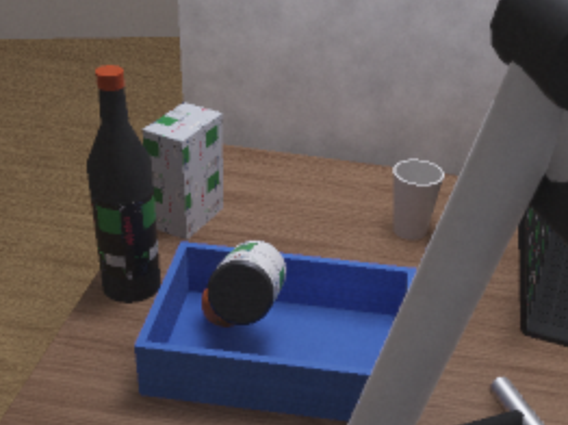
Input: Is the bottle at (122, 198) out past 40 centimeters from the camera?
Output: yes
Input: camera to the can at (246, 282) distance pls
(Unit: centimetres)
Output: 86.3 centimeters
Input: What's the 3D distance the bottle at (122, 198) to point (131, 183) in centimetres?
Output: 2.2 centimeters
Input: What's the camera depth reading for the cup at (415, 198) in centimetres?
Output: 113.8 centimeters
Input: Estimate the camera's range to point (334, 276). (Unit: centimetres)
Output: 101.5 centimeters
